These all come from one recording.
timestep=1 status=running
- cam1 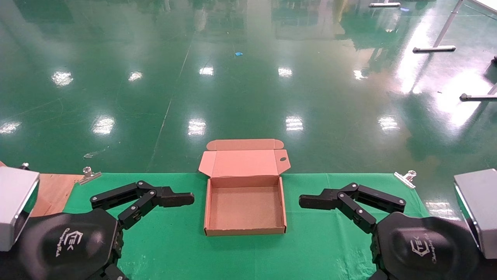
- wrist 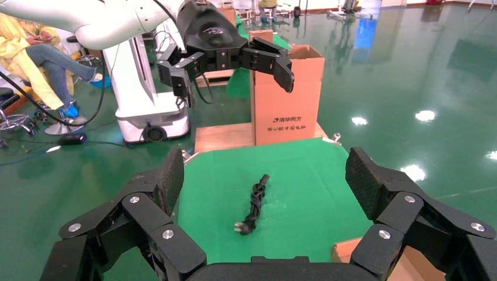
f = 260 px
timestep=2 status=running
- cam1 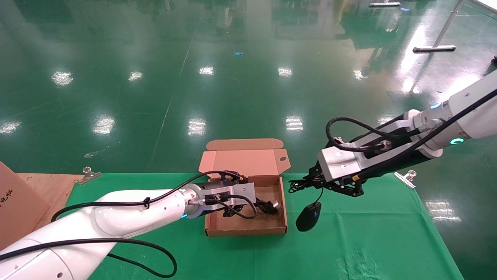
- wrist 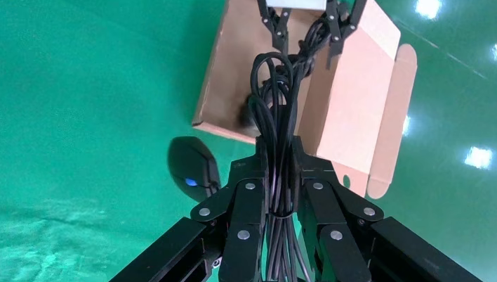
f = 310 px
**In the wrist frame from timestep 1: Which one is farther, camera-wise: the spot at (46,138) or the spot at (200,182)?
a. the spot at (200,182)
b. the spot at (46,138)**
b

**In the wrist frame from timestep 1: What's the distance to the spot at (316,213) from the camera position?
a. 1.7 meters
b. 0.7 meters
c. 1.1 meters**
b

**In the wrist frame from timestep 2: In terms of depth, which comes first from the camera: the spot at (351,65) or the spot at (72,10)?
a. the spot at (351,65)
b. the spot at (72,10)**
b

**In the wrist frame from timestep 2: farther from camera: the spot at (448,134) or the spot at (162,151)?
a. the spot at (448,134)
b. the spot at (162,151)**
a

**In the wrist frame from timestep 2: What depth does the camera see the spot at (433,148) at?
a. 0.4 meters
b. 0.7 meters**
b

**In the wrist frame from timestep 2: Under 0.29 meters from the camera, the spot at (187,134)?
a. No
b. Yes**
a

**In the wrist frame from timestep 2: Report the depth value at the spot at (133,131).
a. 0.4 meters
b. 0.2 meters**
a

